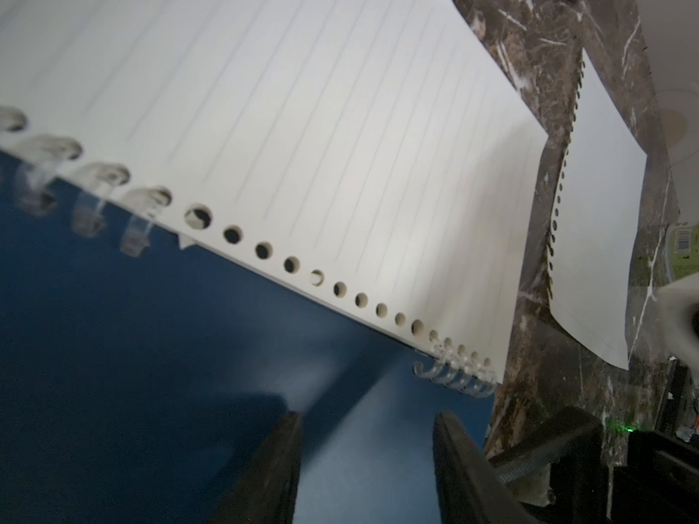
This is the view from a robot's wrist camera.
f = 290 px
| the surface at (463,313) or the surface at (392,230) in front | The surface at (392,230) |
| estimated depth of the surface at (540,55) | 17.6 cm |
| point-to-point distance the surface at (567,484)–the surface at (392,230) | 15.4 cm |
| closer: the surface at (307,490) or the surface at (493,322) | The surface at (307,490) |
